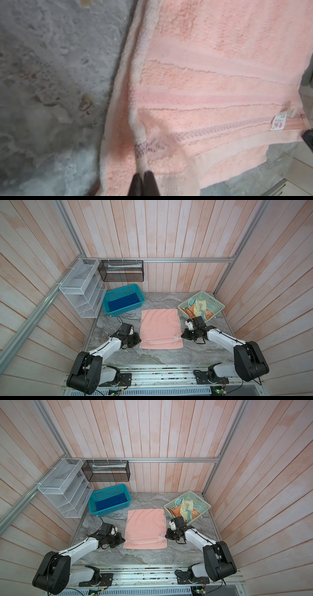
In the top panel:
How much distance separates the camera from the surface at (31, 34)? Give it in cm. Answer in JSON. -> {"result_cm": 6.6}
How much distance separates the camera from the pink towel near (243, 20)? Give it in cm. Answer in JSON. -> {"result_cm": 13.3}
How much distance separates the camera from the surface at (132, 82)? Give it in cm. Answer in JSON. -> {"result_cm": 9.9}
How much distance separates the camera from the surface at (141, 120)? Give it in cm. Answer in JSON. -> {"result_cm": 11.1}
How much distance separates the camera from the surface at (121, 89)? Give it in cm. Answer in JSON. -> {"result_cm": 9.9}
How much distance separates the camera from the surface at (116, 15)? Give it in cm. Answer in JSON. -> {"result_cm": 8.4}
